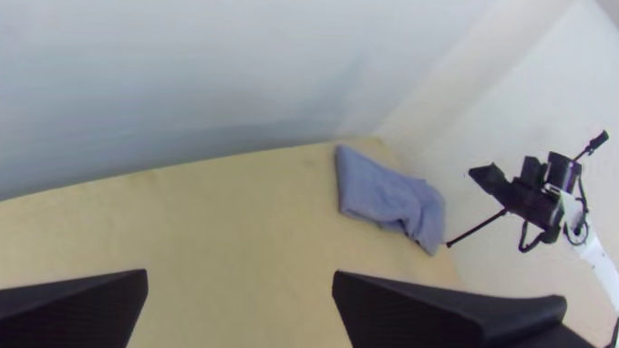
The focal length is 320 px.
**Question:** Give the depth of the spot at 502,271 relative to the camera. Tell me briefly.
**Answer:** Maybe 163.7 cm.

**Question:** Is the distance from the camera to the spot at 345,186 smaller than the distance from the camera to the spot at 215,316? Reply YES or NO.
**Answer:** NO.

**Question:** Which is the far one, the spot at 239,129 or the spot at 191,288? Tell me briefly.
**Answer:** the spot at 239,129

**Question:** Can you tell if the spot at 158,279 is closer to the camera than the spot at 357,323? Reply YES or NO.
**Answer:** NO.

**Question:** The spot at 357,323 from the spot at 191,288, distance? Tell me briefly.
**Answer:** About 31.2 cm, straight-line.

